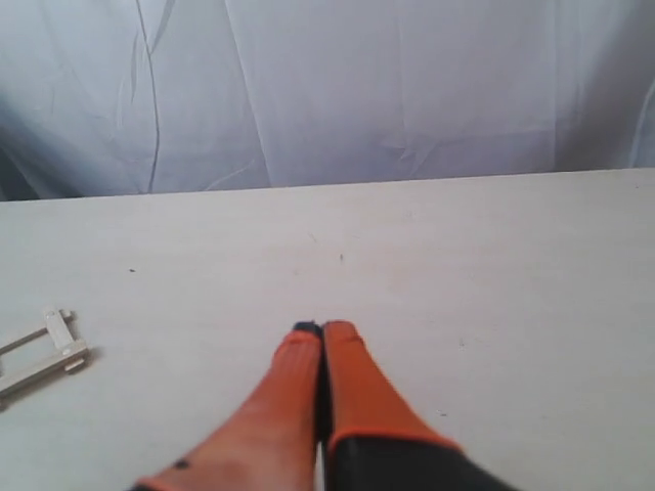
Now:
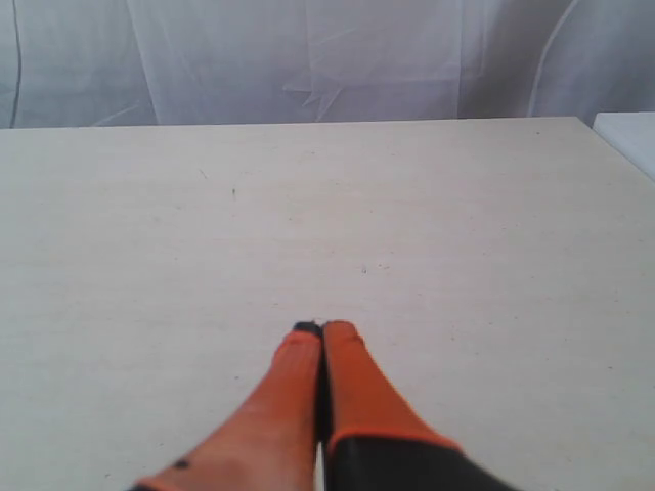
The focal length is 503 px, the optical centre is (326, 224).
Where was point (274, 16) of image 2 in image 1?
[373, 84]
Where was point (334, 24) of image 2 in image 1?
[428, 86]
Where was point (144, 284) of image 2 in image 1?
[270, 349]
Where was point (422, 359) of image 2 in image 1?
[515, 439]
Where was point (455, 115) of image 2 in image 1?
[551, 166]
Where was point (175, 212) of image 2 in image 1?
[291, 277]
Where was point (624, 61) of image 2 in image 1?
out of view
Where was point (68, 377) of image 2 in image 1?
hidden
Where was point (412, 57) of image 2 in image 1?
[506, 111]
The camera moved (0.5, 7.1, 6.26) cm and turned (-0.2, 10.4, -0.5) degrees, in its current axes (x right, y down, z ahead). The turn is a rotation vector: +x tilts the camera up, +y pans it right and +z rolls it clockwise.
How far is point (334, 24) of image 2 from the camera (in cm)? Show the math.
In image 1: (428, 86)
Lens distortion: small
Without the rotation = (428, 86) rotated by (0.2, -10.4, 0.5) degrees = (337, 87)
Parallax in y = 87 − 24 = 63 px
Pixels from centre = 87 − 224 = -137 px
Depth = (focal length × move down − pixels from centre × move ahead) / parallax = (503 × 7.1 − (-137) × 6.26) / 63 = (3571.3 − (-857.62)) / 63 = 4428.92 / 63 = 70.3 cm
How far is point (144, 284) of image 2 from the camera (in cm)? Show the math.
In image 1: (270, 349)
Lens distortion: small
Without the rotation = (270, 349) rotated by (0.2, -10.4, 0.5) degrees = (174, 351)
Parallax in y = 351 − 284 = 67 px
Pixels from centre = 351 − 224 = 127 px
Depth = (focal length × move down − pixels from centre × move ahead) / parallax = (503 × 7.1 − 127 × 6.26) / 67 = (3571.3 − 795.02) / 67 = 2776.28 / 67 = 41.4 cm
